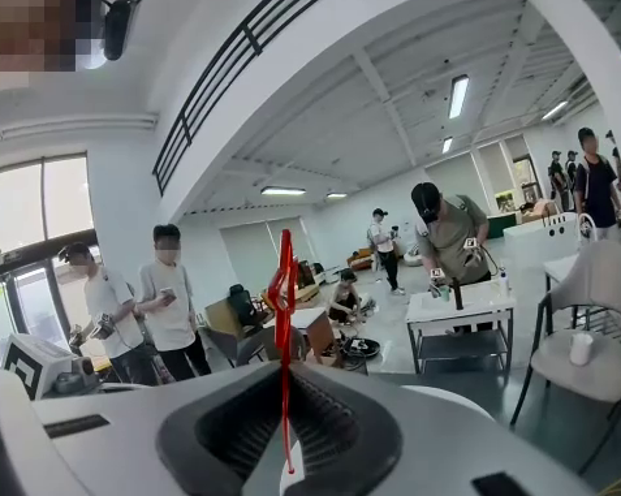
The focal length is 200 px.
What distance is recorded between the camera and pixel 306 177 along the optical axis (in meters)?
4.216

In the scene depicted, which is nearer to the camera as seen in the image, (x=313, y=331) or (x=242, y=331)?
(x=313, y=331)

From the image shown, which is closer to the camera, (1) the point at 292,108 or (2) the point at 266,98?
(2) the point at 266,98

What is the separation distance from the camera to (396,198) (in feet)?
18.466

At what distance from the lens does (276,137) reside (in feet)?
8.040

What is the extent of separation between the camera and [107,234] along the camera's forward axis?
7.975ft

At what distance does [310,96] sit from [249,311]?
4.058 metres

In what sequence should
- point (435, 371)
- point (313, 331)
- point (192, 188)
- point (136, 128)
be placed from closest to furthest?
point (435, 371) → point (313, 331) → point (192, 188) → point (136, 128)

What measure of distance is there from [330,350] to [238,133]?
2.571m

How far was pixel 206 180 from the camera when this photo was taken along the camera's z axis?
90.13 inches

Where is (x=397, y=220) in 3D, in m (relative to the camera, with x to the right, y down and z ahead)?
(2.605, -0.838, 5.702)

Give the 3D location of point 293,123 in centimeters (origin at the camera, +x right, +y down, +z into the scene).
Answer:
(-18.4, -157.8, 227.6)

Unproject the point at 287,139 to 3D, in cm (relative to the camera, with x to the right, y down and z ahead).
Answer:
(-30.6, -153.5, 261.2)

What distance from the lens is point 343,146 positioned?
11.016 feet

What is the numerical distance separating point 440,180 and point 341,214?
10.276ft

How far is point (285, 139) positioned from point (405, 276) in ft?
13.016

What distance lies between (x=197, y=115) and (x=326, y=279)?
5666mm

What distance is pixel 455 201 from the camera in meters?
1.250

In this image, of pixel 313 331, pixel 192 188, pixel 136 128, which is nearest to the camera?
pixel 313 331

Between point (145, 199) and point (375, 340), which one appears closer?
point (375, 340)

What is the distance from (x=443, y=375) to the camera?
117.3cm

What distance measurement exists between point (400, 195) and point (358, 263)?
2467mm

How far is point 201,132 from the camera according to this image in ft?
6.560
